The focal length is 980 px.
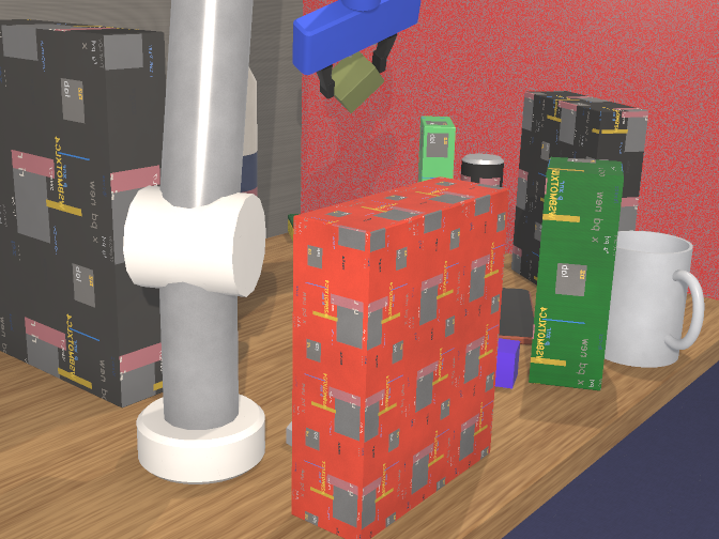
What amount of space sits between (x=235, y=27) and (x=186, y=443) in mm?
291

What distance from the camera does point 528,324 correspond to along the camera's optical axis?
3.320 ft

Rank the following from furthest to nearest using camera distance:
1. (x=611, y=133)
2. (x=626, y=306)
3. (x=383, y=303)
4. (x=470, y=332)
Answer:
(x=611, y=133), (x=626, y=306), (x=470, y=332), (x=383, y=303)

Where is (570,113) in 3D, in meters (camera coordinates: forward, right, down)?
(1.065, 0.231, -0.170)

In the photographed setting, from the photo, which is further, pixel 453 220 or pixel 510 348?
pixel 510 348

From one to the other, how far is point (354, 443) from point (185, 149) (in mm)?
227

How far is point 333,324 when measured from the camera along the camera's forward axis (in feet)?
1.973

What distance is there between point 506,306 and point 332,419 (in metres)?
0.483

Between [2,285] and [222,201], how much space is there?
1.101 feet

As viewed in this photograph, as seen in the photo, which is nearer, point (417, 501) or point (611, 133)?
point (417, 501)

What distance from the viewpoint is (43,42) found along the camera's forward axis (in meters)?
0.775

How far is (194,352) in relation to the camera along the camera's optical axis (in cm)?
68.7

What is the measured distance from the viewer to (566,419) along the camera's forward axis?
81.7 cm

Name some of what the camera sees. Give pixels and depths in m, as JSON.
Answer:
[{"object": "mug", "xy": [652, 299], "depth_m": 0.911}, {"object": "box", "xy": [70, 196], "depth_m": 0.797}]

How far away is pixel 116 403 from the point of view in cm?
81.9

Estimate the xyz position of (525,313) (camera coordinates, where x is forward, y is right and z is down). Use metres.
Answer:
(1.043, 0.178, 0.047)

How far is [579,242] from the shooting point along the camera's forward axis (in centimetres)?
84.1

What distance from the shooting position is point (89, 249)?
79.6cm
